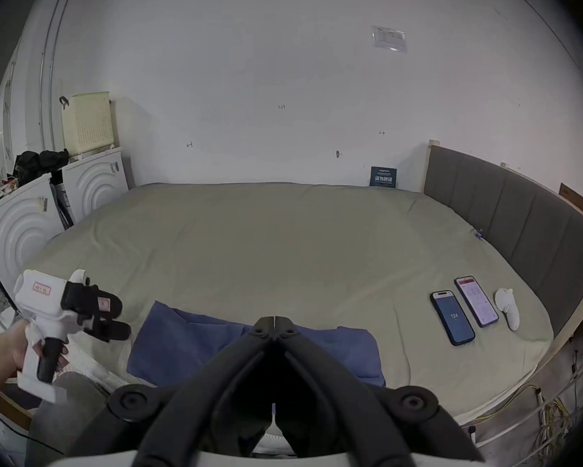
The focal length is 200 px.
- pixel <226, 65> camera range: 92 centimeters
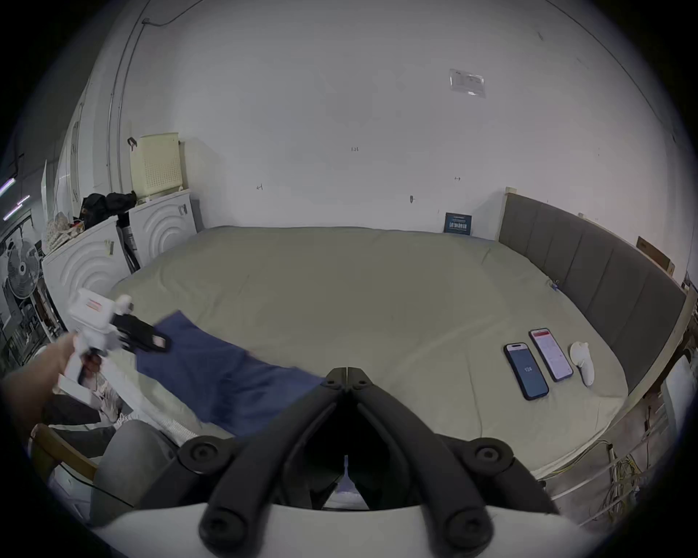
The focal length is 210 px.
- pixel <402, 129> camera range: 93 centimeters
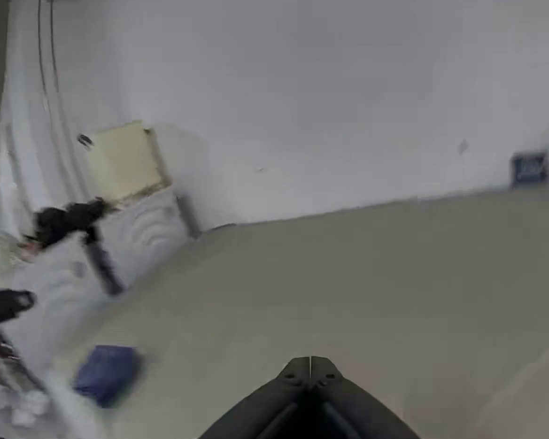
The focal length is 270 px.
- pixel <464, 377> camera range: 28 centimeters
